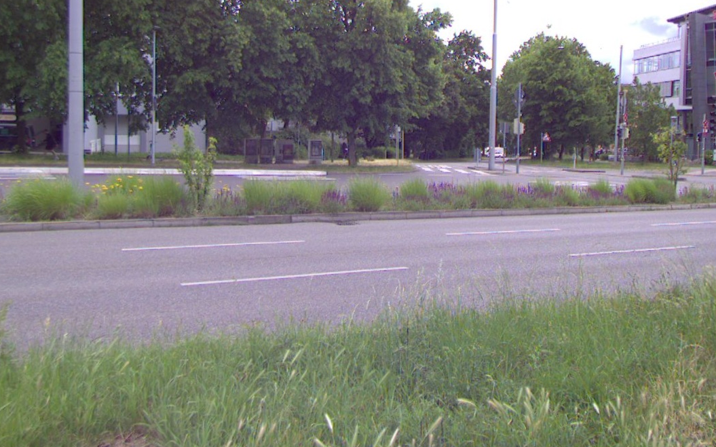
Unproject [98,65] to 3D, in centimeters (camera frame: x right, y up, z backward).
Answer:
(-1146, 670, -2883)

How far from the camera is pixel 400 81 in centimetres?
3353

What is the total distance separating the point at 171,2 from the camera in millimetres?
30703

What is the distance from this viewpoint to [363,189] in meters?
16.3

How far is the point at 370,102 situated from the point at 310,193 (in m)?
20.6

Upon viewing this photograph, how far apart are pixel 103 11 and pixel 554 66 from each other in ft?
141

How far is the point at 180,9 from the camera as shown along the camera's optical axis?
30.6m

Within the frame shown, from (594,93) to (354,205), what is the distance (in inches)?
1986

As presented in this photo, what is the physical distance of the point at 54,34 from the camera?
94.2ft

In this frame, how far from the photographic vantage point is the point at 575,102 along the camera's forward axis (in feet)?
197

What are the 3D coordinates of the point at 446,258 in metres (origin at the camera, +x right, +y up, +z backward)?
(1.24, -0.46, -9.52)

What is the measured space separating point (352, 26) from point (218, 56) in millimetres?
6587

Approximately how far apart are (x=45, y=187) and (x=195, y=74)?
19.3 metres

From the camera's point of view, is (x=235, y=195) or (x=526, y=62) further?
(x=526, y=62)

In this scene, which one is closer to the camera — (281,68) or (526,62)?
(281,68)

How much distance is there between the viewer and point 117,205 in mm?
13347

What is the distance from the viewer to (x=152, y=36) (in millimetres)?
30623

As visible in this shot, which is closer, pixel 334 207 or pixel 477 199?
pixel 334 207

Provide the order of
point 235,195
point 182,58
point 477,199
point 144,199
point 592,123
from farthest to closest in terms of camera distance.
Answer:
point 592,123 → point 182,58 → point 477,199 → point 235,195 → point 144,199

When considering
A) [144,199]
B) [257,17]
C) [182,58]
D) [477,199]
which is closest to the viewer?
[144,199]

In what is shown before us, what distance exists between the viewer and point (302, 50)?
32.9 metres

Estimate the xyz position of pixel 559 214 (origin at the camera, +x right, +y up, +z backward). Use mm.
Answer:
(5033, 247, -16778)

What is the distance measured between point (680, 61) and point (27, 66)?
6424 cm
